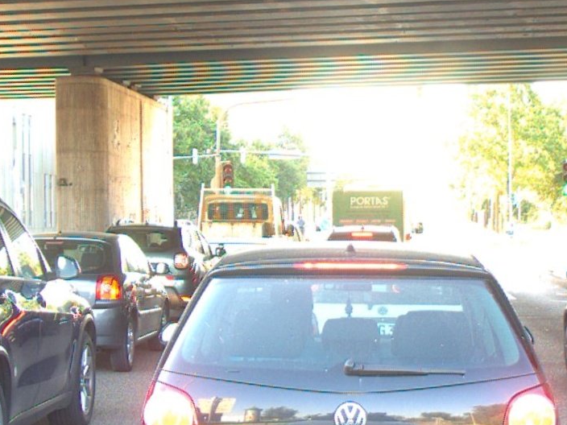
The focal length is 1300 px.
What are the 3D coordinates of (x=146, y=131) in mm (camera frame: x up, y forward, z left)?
(2058, 35045, 3672)

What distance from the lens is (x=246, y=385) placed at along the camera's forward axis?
4.41m

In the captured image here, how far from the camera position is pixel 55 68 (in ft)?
103

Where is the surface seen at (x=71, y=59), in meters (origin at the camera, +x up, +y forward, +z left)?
(3.49, 31.24, 5.05)

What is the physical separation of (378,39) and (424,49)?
291 cm

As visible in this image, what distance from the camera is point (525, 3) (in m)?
22.1

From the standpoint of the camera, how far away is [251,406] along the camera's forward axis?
4.30m

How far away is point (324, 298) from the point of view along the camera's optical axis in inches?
178

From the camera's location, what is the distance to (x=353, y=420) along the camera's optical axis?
423 centimetres

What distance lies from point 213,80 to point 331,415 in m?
30.5

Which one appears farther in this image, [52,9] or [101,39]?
[101,39]

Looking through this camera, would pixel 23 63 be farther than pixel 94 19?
Yes

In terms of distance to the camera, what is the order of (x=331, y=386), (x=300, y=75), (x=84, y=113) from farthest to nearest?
(x=300, y=75) > (x=84, y=113) > (x=331, y=386)

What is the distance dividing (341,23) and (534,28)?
3.82 meters

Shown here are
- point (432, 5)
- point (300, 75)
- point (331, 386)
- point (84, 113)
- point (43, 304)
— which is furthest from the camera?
point (300, 75)

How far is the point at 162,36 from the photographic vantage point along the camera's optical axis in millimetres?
25992

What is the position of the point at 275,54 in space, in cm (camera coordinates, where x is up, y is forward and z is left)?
(349, 3007, 19)

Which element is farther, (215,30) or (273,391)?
(215,30)

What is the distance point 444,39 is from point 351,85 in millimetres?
9298

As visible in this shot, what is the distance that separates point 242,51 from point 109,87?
333 cm

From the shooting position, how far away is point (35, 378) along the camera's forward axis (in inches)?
323

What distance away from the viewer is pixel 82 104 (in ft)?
99.3

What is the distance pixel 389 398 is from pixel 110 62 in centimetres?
2735
